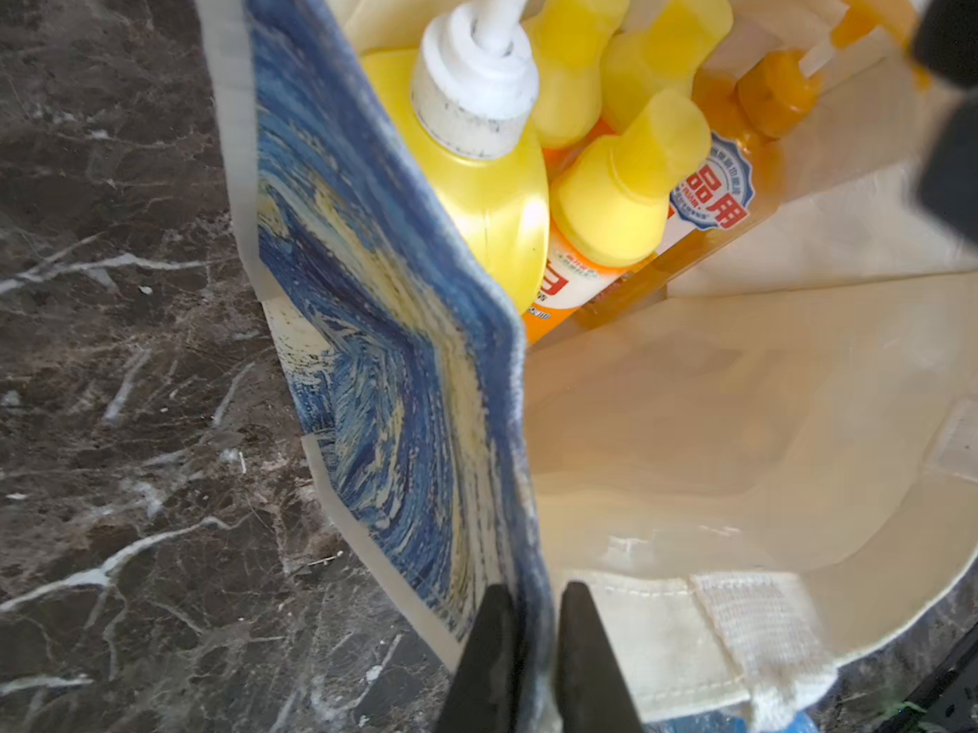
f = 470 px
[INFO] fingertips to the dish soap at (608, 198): right: 1.1 inches, up: 2.1 inches, forward: 4.8 inches
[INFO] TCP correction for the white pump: left: 0.6 inches, up: 3.5 inches
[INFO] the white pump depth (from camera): 4.9 inches
